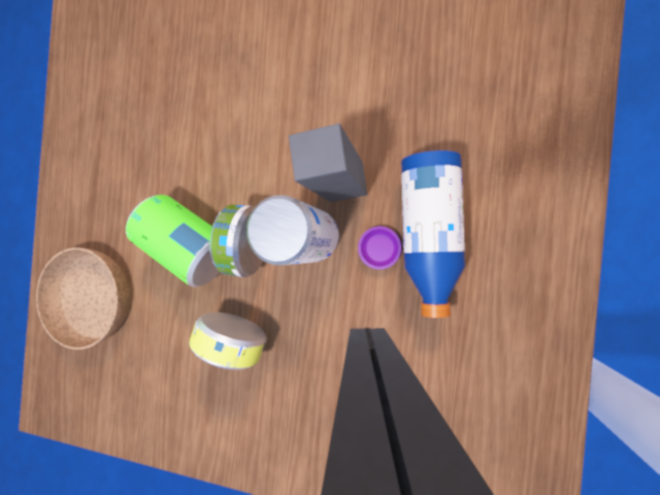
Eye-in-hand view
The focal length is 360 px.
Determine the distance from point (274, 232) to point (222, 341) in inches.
6 inches
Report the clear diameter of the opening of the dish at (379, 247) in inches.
2 inches
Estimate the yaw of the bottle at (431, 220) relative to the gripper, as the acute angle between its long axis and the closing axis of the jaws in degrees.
90°
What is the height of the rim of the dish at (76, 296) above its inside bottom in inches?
1 inch
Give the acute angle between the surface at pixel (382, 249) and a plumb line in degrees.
90°
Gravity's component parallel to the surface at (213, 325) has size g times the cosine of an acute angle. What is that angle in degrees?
1°
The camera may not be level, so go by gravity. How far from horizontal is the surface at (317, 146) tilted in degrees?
0°
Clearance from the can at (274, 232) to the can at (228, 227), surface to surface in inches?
1 inch
